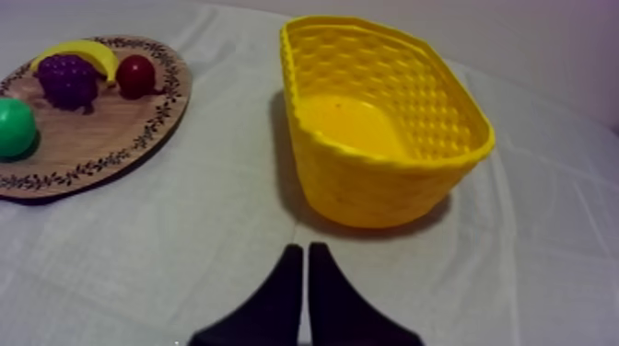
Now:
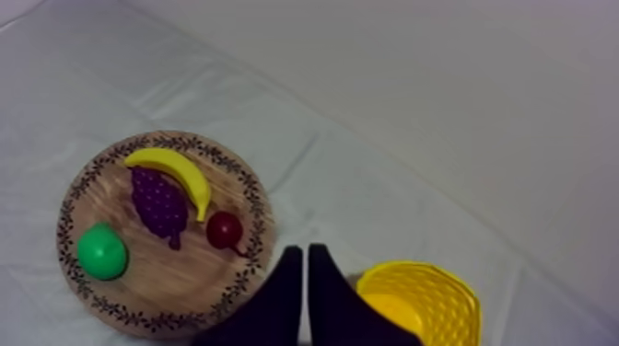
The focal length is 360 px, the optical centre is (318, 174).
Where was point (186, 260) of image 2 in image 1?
[101, 118]
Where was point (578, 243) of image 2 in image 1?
[505, 23]
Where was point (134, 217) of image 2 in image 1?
[45, 106]
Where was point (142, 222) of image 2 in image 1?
[52, 106]
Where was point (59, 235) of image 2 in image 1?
out of view
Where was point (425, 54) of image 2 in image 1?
out of view
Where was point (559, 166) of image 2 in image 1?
out of view
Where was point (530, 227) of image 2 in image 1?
[451, 26]
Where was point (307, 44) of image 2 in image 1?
out of view
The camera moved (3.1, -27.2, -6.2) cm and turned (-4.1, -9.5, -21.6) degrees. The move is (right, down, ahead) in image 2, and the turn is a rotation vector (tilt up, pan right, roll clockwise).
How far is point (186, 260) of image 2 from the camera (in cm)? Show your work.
Same point in image 1: (101, 118)
Lens distortion: too large to triangulate
Estimated depth ≈ 42.8 cm
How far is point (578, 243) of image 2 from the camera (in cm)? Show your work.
Same point in image 1: (505, 23)
Lens distortion: too large to triangulate
Estimated depth ≈ 51.5 cm
